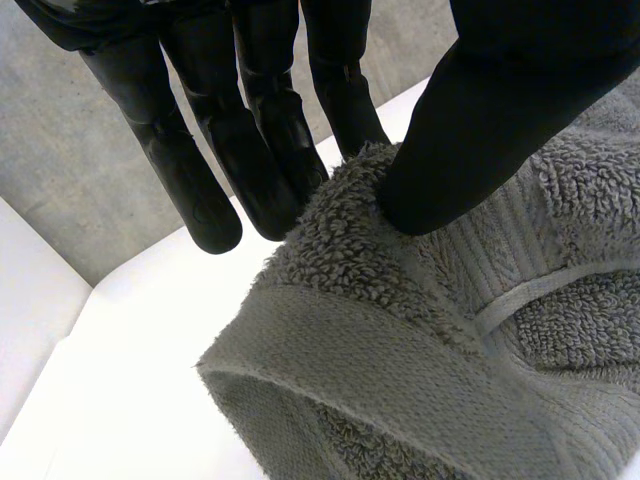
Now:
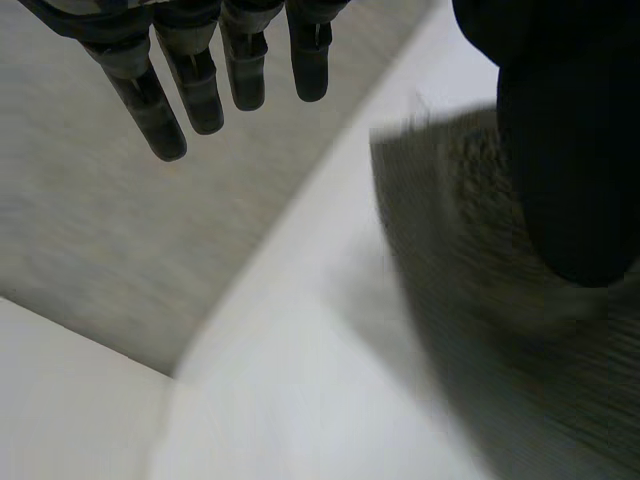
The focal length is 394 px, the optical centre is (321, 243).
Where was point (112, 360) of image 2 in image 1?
[44, 251]
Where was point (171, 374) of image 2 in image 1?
[93, 284]
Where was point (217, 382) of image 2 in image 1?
[140, 302]
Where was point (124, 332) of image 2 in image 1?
[64, 230]
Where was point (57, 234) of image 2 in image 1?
[35, 119]
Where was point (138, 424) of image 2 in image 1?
[52, 314]
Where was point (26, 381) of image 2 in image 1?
out of view
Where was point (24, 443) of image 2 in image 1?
out of view
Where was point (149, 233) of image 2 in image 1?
[123, 153]
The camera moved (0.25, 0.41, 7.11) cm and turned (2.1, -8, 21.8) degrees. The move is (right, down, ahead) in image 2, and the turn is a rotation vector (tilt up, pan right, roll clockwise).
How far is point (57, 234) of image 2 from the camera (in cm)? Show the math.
In image 1: (35, 119)
Lens distortion: small
With the camera's turn undone = (35, 119) rotated by (-2.1, 8, -21.8) degrees = (92, 239)
Shift in x = 92 - 57 = 35 px
Pixels from centre = 92 - 321 = -229 px
Depth = (focal length × move right - pixels from centre × move ahead) / shift = (394 × 0.25 - (-229) × 7.11) / 35 = (98.5 - (-1628.19)) / 35 = 1726.69 / 35 = 49.3 cm
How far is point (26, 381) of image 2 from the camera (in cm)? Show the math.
In image 1: out of view, so can't triangulate
Estimated depth ≈ 40.6 cm
